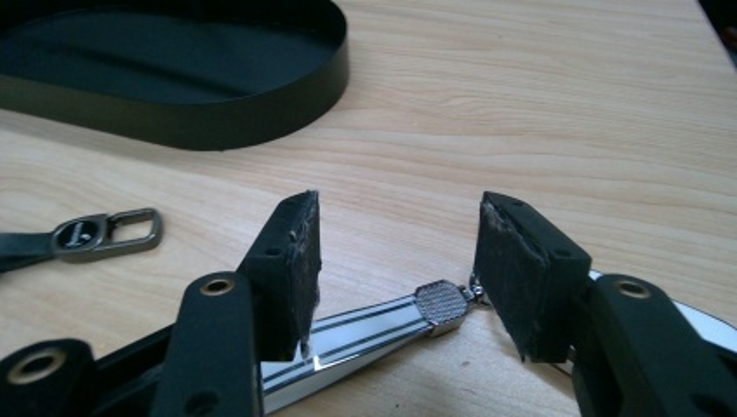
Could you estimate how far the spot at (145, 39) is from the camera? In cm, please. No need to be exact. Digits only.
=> 29
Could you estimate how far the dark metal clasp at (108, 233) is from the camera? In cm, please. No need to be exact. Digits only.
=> 17
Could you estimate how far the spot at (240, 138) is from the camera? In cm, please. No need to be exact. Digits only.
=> 20
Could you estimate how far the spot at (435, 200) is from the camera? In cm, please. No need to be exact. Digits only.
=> 18
